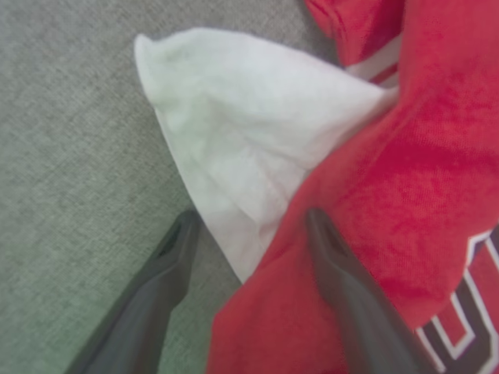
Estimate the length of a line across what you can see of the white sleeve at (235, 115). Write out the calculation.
Actual size ≈ 6.8 cm
Opposite edges: (138, 36), (307, 174)
Apparent size = √((307 - 138)² + (174 - 36)²) = 218 px
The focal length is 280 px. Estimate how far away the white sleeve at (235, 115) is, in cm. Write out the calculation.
Distance = focal length × actual size / apparent size = 280 × 6.8 / 218 = 8.7 cm
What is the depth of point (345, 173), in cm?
8.9
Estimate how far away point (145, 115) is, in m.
0.087
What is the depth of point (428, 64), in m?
0.081
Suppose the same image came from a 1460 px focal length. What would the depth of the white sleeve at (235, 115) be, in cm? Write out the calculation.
Distance = focal length × actual size / apparent size = 1460 × 6.8 / 218 = 45.5 cm
